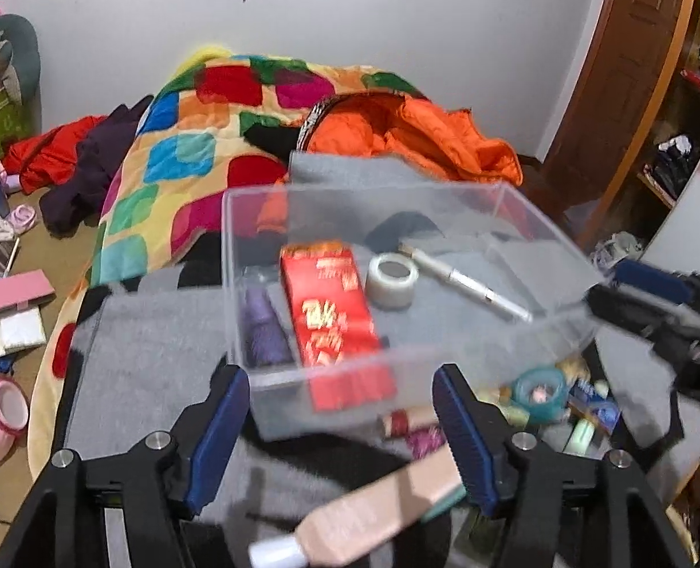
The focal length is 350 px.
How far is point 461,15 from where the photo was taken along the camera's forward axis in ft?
4.478

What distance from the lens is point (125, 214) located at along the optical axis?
44.9 centimetres

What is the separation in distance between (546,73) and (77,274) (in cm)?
253.6

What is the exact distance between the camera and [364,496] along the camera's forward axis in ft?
0.489

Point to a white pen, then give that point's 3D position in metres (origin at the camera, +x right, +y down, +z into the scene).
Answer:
(467, 284), at (0.100, 0.001, 0.288)

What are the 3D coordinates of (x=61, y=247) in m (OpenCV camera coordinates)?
(-0.627, -0.079, 0.573)

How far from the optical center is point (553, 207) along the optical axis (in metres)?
1.863

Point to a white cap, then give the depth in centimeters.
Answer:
[278, 559], 11.9 centimeters

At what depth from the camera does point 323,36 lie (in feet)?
4.408

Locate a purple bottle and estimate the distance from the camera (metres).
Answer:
(262, 330), 0.211 metres

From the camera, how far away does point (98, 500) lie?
0.055m

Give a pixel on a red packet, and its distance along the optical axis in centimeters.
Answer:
(334, 304), 24.6 centimeters

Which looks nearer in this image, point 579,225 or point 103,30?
point 103,30

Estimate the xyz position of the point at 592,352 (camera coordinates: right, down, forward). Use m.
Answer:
(0.220, 0.062, 0.260)

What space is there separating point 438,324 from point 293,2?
1.595 m

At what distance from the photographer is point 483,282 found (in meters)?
0.313

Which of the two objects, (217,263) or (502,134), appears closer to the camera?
(217,263)

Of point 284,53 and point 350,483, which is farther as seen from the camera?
point 284,53

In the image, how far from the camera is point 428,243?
0.327 meters

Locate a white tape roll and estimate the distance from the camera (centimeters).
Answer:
(390, 277), 27.1 centimeters

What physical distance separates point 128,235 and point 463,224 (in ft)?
1.414

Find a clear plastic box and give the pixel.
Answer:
[455,197]

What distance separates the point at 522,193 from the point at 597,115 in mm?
763
